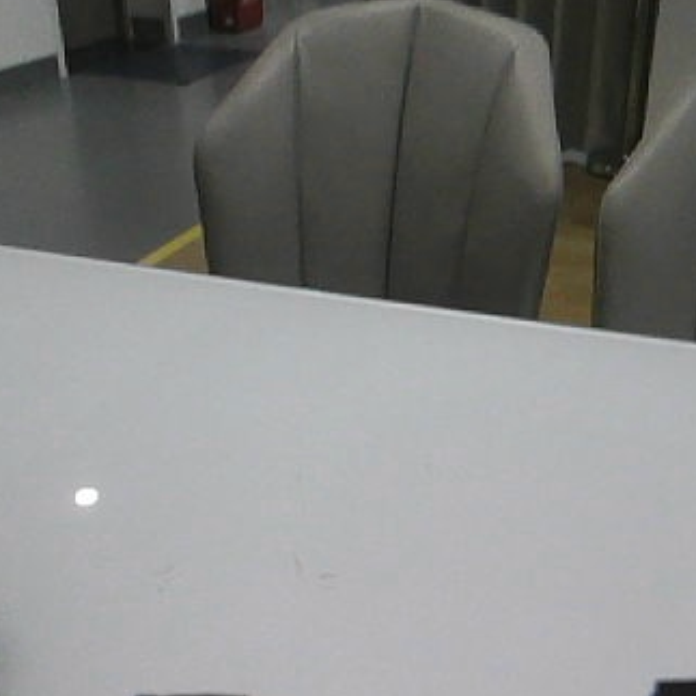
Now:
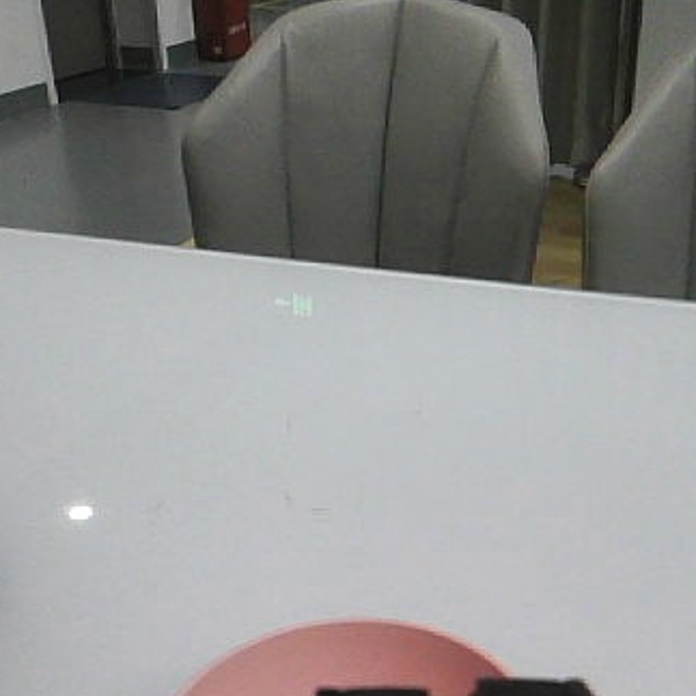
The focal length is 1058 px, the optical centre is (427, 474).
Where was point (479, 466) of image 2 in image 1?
[487, 528]
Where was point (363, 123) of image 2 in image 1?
[375, 133]
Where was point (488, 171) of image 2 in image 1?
[500, 186]
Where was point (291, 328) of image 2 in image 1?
[302, 367]
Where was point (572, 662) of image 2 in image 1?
out of view
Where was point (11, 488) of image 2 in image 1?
[21, 546]
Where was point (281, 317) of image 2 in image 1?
[291, 355]
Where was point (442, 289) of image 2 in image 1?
[453, 325]
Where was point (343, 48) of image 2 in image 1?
[357, 56]
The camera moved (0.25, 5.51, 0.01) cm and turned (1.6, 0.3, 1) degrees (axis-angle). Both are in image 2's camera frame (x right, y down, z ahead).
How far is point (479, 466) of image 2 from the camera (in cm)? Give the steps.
In image 1: (487, 528)
Lens distortion: small
Without the rotation = (487, 528) rotated by (-1.6, -0.3, -1) degrees = (483, 557)
Parallax in y = 557 - 466 = 91 px
Pixels from centre = 557 - 474 = 83 px
Depth = (focal length * move down - pixels from centre * move ahead) / parallax = (1058 * 5.51 - 83 * 0.01) / 91 = (5829.58 - 0.83) / 91 = 5828.75 / 91 = 64.1 cm
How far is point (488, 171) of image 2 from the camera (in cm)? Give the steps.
In image 1: (500, 186)
Lens distortion: small
Without the rotation = (500, 186) rotated by (-1.6, -0.3, -1) degrees = (489, 216)
Parallax in y = 216 - 171 = 45 px
Pixels from centre = 216 - 474 = -258 px
Depth = (focal length * move down - pixels from centre * move ahead) / parallax = (1058 * 5.51 - (-258) * 0.01) / 45 = (5829.58 - (-2.58)) / 45 = 5832.16 / 45 = 129.6 cm
